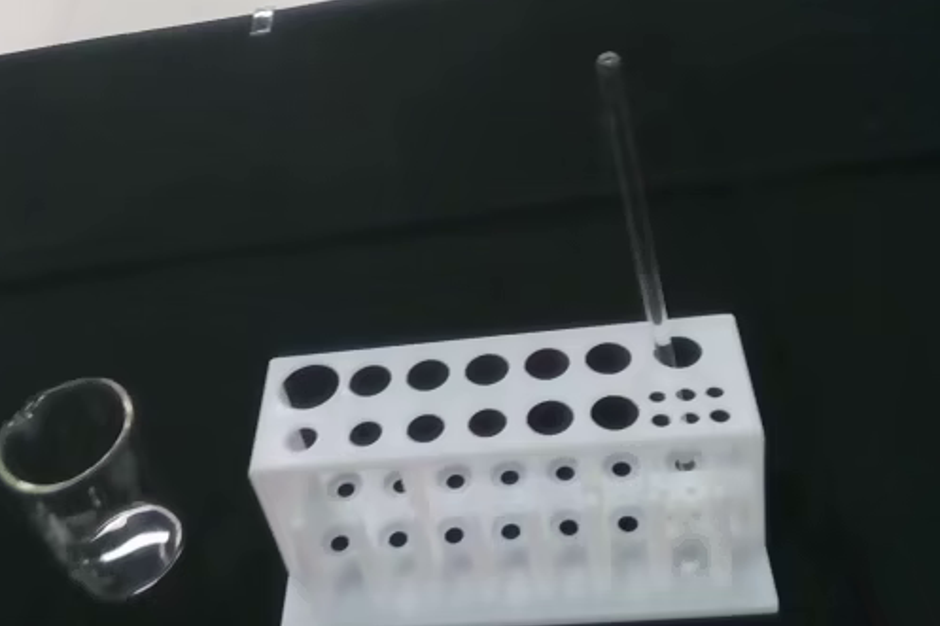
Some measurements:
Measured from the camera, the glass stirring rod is 451 mm away.
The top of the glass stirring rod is 243 mm above the table.
